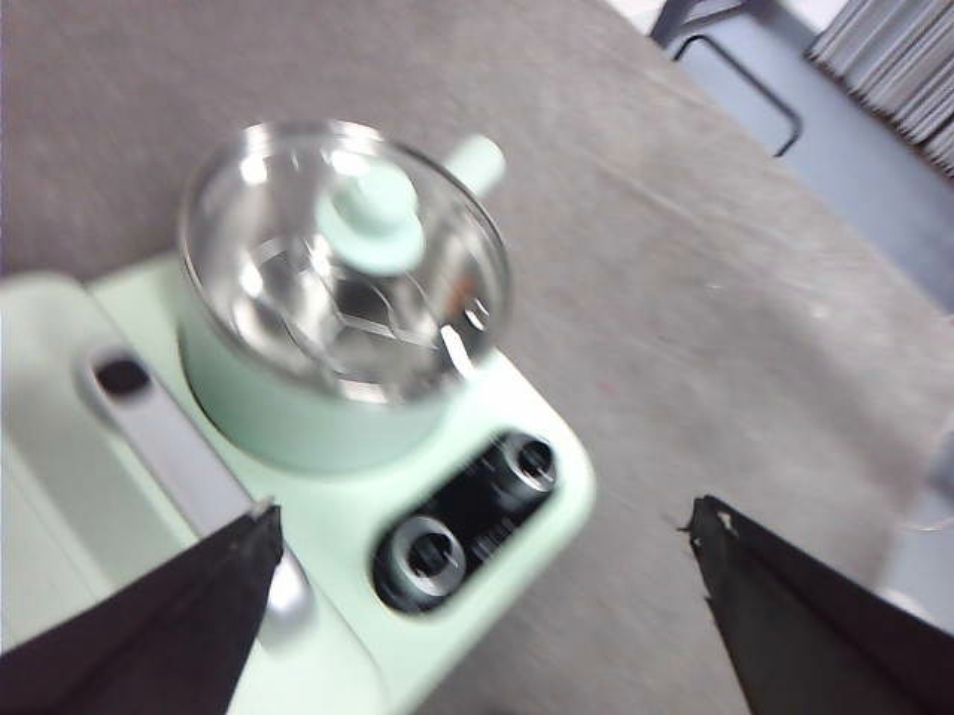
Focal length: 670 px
**Question:** Do we move right or left to line up with the lid?
**Answer:** left

**Question:** What up/down adjustment of the end effector, in its own frame, centers it on the lid? Roughly is fine.
**Answer:** 9 mm up in the tool frame.

**Question:** Would the hand remain short of the lid following a 80 mm forward move along its axis?
**Answer:** yes

